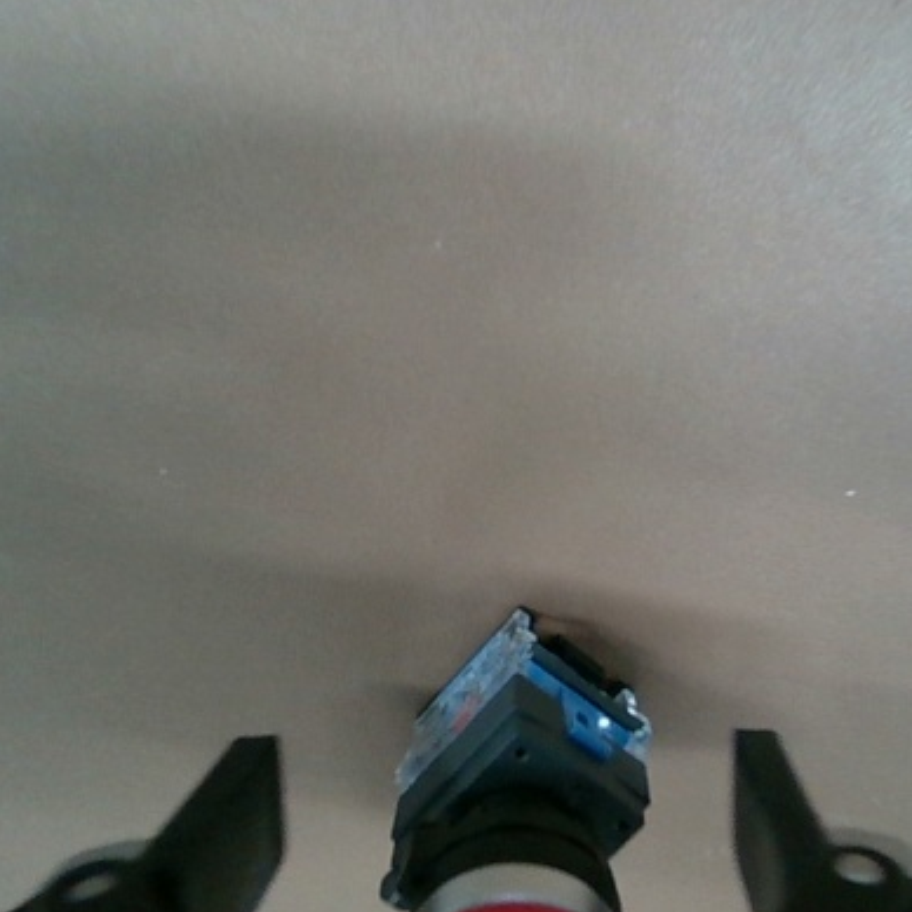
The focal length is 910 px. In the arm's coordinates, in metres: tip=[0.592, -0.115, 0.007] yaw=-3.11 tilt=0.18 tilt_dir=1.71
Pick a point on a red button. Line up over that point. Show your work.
Red button: pixel (511, 788)
Where the gripper would land: (512, 713)
Error right in the image ≈ 0.001 m
Error up in the image ≈ 0.011 m, ignoring height (the point only appears below the landing spot because of the viewpoint)
Image right, in the arm's axes = (cos(yaw), sin(yaw)) = (cos(-3.11), sin(-3.11)) = (-1.000, -0.032)
Image up, in the arm's axes = (-sin(yaw), cos(yaw)) = (0.032, -1.000)
Move = error right * image right + error up * image up = 0.001 * (-1.000, -0.032) + 0.011 * (0.032, -1.000) = (-0.001, -0.011) m
New position = tip + move = (0.592, -0.115) + (-0.001, -0.011) = (0.591, -0.126) m
Distance to move = sqrt((-0.001)^2 + (-0.011)^2) = 0.011 m
Lined up already (within 0.02 m)? 0.011 < 0.02, so yes
